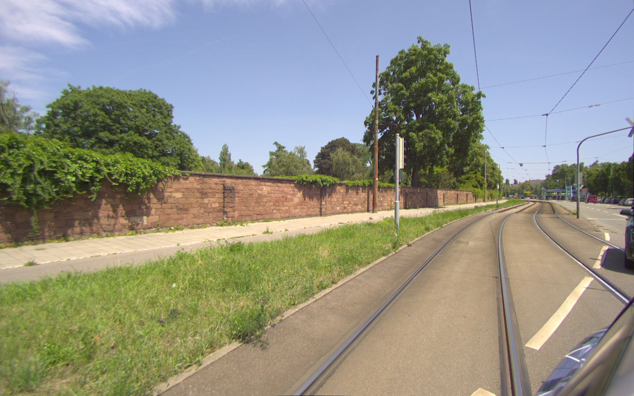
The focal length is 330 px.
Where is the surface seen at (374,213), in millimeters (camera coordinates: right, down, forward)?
(4231, 1245, 22393)

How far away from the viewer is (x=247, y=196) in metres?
14.2

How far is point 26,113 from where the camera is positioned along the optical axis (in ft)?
151

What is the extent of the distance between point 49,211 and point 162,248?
128 inches

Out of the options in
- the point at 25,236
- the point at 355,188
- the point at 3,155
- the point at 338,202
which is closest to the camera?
the point at 3,155

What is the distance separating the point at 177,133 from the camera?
5497cm

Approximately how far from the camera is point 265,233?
11.5 meters

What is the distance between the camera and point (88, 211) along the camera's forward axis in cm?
931

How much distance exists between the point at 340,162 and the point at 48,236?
71534mm

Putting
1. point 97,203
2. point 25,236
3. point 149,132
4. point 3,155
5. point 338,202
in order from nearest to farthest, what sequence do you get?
point 3,155 → point 25,236 → point 97,203 → point 338,202 → point 149,132

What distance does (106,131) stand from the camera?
46663 millimetres

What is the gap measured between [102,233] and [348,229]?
23.7 feet

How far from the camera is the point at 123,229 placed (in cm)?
1008

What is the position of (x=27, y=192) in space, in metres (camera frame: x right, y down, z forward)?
(-6.86, -0.04, 7.88)

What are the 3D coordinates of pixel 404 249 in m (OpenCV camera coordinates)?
(2.40, 1.39, 8.61)

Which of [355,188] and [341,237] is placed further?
[355,188]

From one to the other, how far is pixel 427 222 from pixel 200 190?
9868mm

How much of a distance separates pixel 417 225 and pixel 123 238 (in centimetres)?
1088

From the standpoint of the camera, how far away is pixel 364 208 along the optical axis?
23037 mm

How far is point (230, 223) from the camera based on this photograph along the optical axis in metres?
13.3

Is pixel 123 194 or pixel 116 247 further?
pixel 123 194

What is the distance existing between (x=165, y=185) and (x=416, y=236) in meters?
8.58

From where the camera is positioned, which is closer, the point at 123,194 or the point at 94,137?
the point at 123,194
